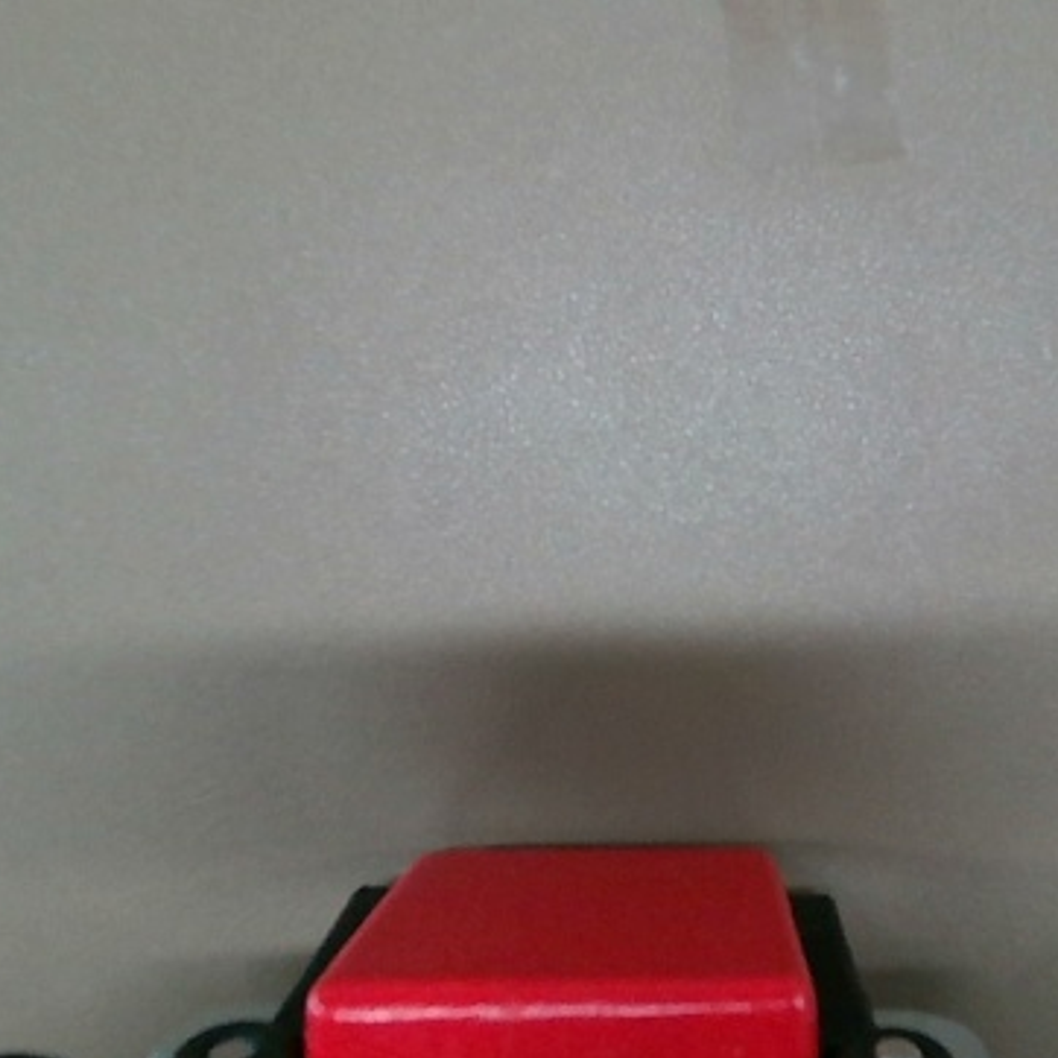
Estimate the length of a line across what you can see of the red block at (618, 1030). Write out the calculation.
True size ≈ 4.9 cm
Edges: (308, 1030), (816, 1030)
Size in pixels = 816 - 308 = 508 px
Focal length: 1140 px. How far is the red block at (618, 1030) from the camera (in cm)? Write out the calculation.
Depth = focal length * true size / size in pixels = 1140 * 4.9 / 508 = 11.0 cm
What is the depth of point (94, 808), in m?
0.16
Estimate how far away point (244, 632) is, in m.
0.16
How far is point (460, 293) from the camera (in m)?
0.16
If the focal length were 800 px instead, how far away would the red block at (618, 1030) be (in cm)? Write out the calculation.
Depth = focal length * true size / size in pixels = 800 * 4.9 / 508 = 7.7 cm
